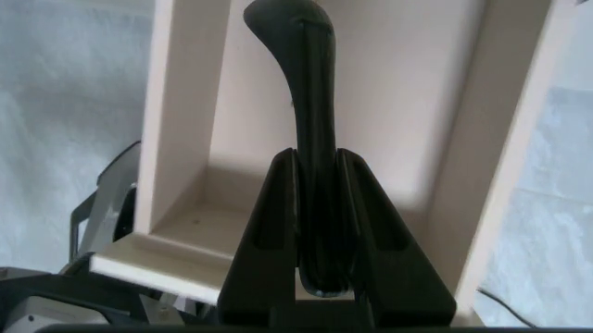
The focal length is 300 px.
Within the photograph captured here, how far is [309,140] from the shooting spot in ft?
0.384

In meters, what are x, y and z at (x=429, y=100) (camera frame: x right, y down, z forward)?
(0.184, -0.089, 0.412)

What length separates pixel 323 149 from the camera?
0.384 feet

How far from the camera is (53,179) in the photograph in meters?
0.981

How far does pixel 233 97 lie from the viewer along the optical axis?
0.437m

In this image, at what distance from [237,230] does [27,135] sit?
0.970 meters

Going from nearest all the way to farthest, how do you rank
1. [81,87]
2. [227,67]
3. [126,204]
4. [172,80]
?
[172,80] < [227,67] < [126,204] < [81,87]

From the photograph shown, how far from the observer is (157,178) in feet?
1.059

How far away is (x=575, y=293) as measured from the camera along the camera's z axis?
2.637 ft

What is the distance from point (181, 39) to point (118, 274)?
0.251 m

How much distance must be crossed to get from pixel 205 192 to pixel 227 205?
0.128 ft

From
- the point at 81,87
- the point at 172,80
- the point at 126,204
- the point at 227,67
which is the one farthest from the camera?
the point at 81,87

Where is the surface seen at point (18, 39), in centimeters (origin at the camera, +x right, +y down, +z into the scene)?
(-82.4, -37.8, 90.6)

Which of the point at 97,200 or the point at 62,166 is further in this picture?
the point at 62,166

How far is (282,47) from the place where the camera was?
131 millimetres

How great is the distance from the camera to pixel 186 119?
1.188 ft

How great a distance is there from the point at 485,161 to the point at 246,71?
0.316 meters

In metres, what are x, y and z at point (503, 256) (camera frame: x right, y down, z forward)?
(0.564, 0.246, 0.811)

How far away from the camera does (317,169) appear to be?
0.113m

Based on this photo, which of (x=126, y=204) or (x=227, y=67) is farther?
(x=126, y=204)

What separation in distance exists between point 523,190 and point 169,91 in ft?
2.836

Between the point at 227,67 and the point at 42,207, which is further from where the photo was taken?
the point at 42,207

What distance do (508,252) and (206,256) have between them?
83.1 centimetres
